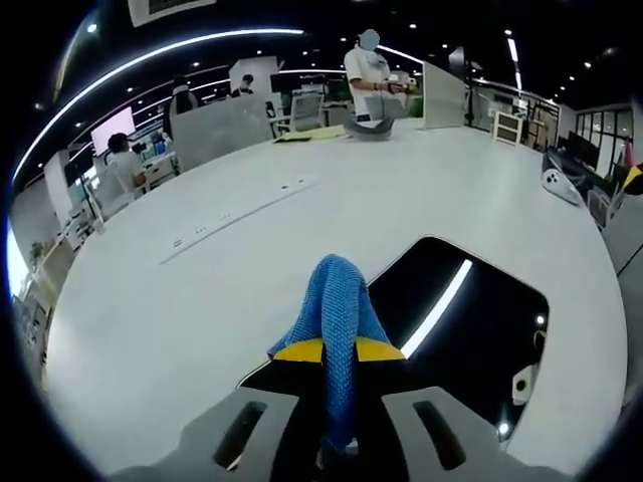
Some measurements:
**Give the 3D distance separating pixel (189, 206) and pixel (310, 73).**
645.0 centimeters

**Find any table. Give the pixel, then the depth in cm. It may not be in the frame, in which case answer "N/A".**
(201, 301), 16.8 centimeters

**Along the viewing direction, how far away is pixel (426, 175)?**
35.8 centimeters

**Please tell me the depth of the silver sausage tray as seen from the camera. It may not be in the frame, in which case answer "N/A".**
N/A

